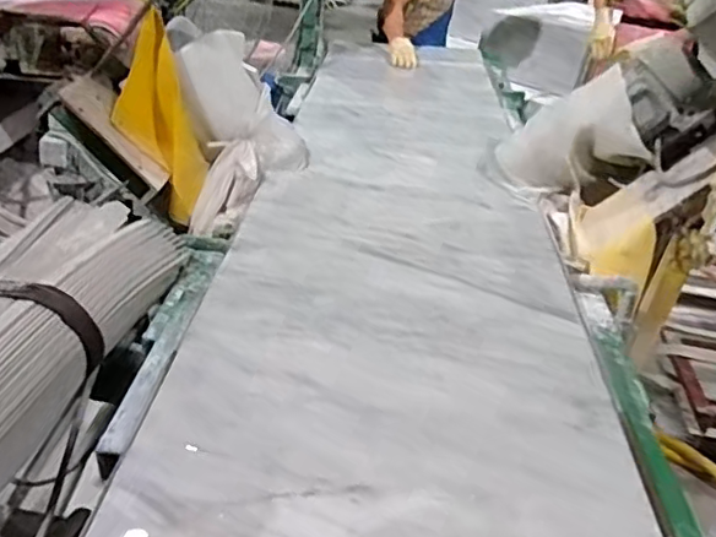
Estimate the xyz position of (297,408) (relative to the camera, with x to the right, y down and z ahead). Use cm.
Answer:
(-8.4, 18.3, 91.5)

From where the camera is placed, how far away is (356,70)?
233.2 cm

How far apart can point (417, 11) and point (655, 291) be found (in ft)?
5.137

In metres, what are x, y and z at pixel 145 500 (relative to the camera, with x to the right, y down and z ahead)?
(-0.233, 0.251, 0.736)

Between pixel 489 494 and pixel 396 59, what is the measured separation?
1.858m

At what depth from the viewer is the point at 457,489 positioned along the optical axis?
83.1 cm

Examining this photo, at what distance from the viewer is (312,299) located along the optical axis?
1.135 m

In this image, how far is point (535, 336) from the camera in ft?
3.641

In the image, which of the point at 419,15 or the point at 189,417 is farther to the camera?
the point at 419,15

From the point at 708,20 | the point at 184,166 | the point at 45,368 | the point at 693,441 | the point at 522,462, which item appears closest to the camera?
the point at 522,462

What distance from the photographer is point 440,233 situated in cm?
140.2

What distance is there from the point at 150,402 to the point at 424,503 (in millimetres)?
363

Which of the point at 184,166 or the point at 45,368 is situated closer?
the point at 45,368

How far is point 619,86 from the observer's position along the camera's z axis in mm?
1402

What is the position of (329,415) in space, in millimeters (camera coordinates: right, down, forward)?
(-43, 189, 916)

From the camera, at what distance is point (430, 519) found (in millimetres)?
792

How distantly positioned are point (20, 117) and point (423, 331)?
2.085m

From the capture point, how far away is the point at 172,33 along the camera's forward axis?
4.741 ft

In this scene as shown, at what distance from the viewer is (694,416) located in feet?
6.466

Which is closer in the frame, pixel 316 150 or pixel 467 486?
pixel 467 486

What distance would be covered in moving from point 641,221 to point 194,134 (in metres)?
0.899

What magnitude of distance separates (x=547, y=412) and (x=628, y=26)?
2.159 meters

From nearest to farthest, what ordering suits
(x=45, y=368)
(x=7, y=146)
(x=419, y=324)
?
1. (x=45, y=368)
2. (x=419, y=324)
3. (x=7, y=146)
